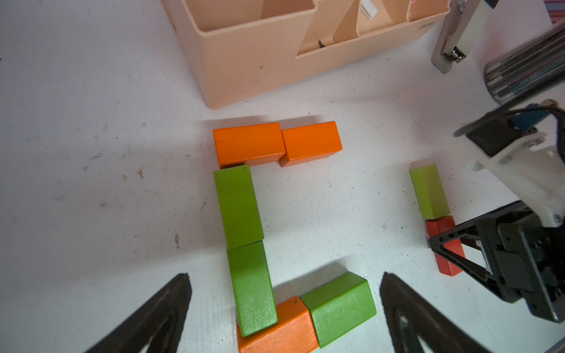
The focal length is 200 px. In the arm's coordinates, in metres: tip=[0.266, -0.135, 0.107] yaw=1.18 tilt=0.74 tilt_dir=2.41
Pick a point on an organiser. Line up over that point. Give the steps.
Organiser: at (244, 61)
Going straight down, the gripper lands at: (259, 260)
Gap right in the image ~ -0.021 m
Gap up in the image ~ 0.134 m
Image right, in the arm's axes = (cos(yaw), sin(yaw)) = (cos(1.18), sin(1.18)) = (0.381, 0.925)
Image up, in the arm's axes = (-sin(yaw), cos(yaw)) = (-0.925, 0.381)
Move = gap right * image right + gap up * image up = -0.021 * (0.381, 0.925) + 0.134 * (-0.925, 0.381) = (-0.132, 0.032) m
New position = tip + move = (0.266, -0.135) + (-0.132, 0.032) = (0.134, -0.103) m
Length of the move = sqrt((-0.132)**2 + 0.032**2) = 0.136 m
Lined up to begin with (within 0.02 m)? 0.136 >= 0.02, so no
